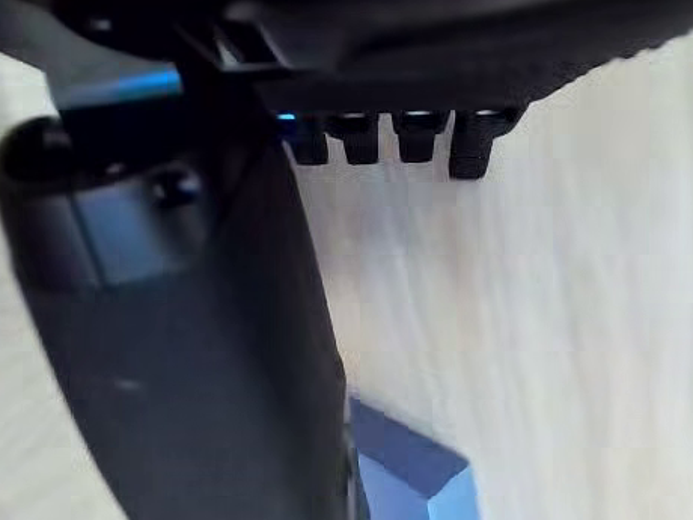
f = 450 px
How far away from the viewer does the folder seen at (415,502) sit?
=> about 26.4 cm
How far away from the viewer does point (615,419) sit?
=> about 18.8 cm
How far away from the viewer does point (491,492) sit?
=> about 26.8 cm
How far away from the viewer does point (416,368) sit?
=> about 28.8 cm
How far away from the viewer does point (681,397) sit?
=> about 16.3 cm
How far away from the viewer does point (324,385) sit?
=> about 7.5 cm
